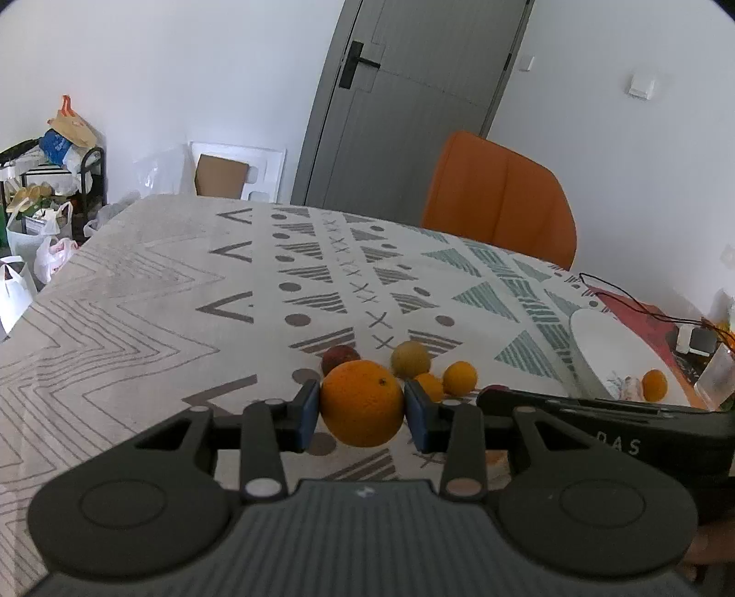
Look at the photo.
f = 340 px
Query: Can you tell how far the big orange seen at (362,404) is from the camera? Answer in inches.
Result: 5.0 in
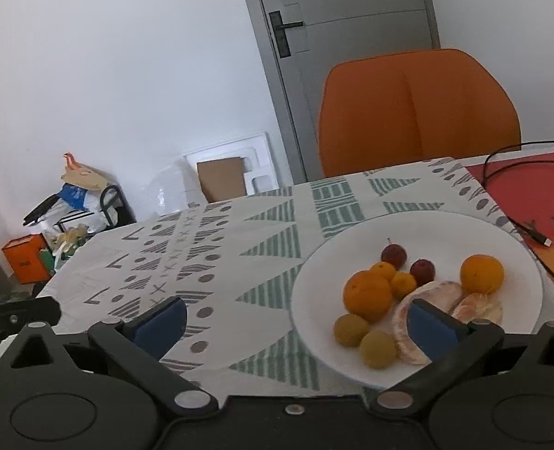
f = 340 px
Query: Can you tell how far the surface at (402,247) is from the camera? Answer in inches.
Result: 12.4 in
